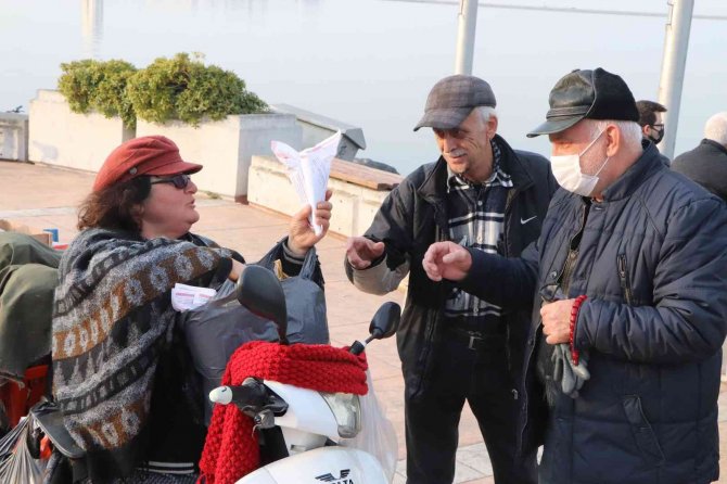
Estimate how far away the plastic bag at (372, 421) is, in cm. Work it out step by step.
Opposite edges: (367, 371), (391, 483)
True size ≈ 33.4 cm
Size in the image = √((391 − 367)² + (483 − 371)²) = 115 px
Focal length ≈ 1050 px
Distance = focal length × true size ÷ size in the image = 1050 × 33.4 ÷ 115 = 305.0 cm
